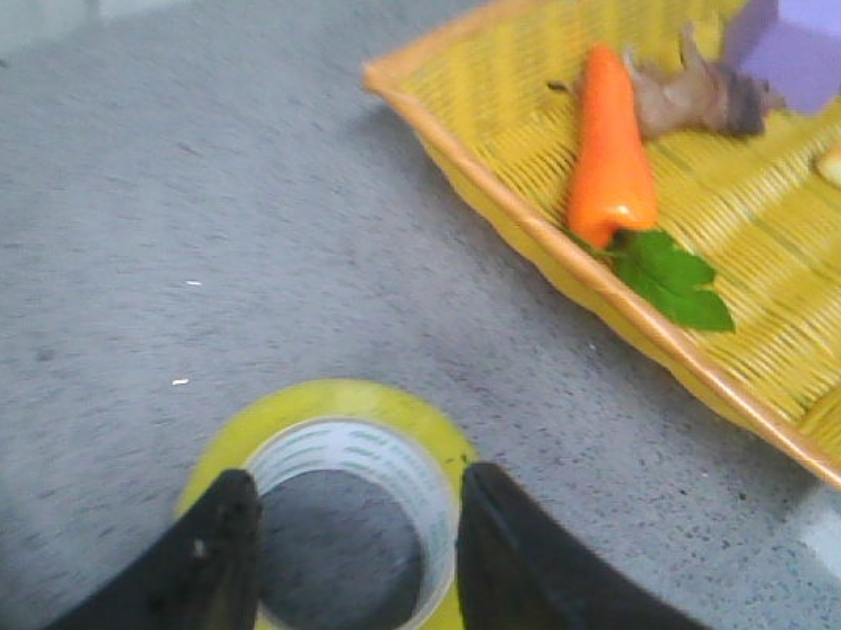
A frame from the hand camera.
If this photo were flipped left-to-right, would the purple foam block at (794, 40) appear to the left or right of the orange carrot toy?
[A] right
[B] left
B
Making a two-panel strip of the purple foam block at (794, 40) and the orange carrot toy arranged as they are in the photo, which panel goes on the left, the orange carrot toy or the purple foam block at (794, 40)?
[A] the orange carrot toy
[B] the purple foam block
A
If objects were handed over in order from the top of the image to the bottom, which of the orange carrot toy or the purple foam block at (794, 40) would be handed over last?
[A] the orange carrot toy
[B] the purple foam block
A
